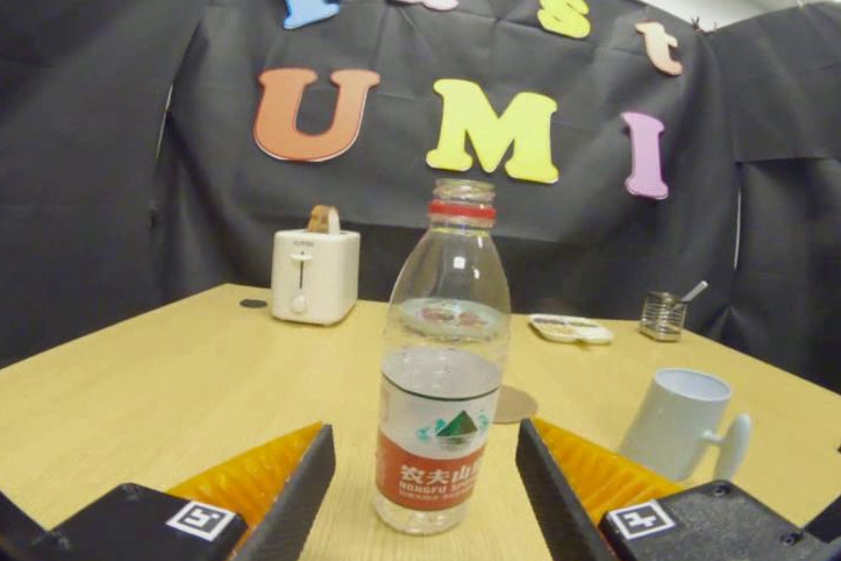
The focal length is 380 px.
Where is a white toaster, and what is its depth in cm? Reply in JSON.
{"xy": [313, 274], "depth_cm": 55.9}
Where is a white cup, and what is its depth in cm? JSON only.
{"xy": [670, 437], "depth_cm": 23.3}
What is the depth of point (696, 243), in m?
0.98
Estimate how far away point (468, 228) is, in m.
0.17
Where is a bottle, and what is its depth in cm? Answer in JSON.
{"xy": [447, 306], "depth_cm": 15.6}
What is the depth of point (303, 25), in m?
0.79
